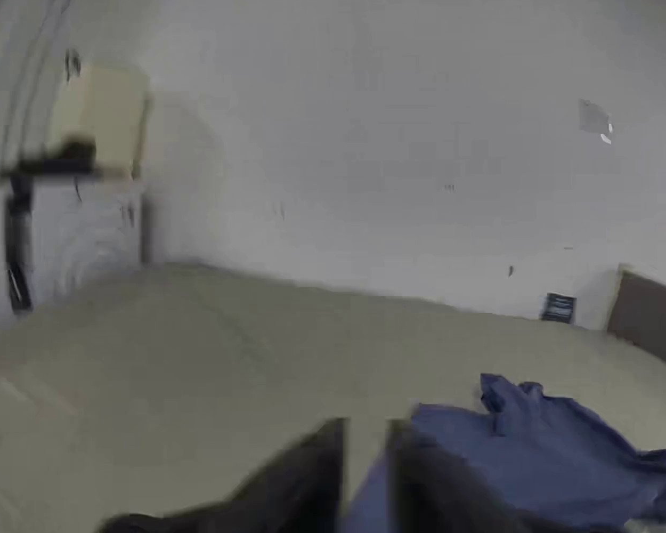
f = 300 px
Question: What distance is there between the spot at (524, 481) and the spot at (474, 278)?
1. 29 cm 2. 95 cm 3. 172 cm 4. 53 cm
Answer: 2.

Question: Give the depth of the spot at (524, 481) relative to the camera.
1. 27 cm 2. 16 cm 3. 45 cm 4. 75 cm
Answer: 1.

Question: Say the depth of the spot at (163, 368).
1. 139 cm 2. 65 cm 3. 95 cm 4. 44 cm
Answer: 4.

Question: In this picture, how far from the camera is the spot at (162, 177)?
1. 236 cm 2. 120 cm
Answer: 2.

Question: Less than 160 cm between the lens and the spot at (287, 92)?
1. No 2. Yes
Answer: 2.

